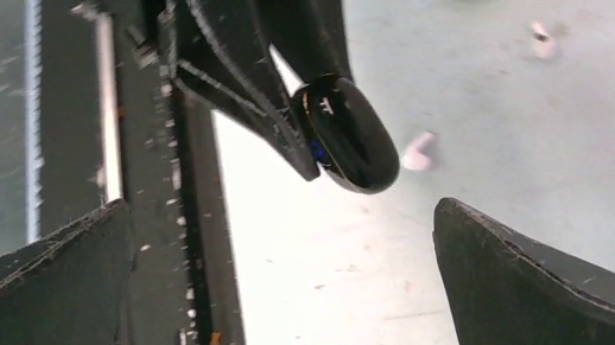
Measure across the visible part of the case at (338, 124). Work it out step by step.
Actual size ≈ 5.2 cm
Opposite edges: (310, 81), (382, 190)
Size in pixels = √((382 - 310)² + (190 - 81)²) = 131 px
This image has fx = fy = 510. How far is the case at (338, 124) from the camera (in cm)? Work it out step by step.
Depth = focal length × actual size / size in pixels = 510 × 5.2 / 131 = 20.2 cm
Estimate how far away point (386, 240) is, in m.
0.350
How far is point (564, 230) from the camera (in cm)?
32.9
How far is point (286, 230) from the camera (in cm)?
36.6
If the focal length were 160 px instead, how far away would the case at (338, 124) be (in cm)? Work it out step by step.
Depth = focal length × actual size / size in pixels = 160 × 5.2 / 131 = 6.4 cm
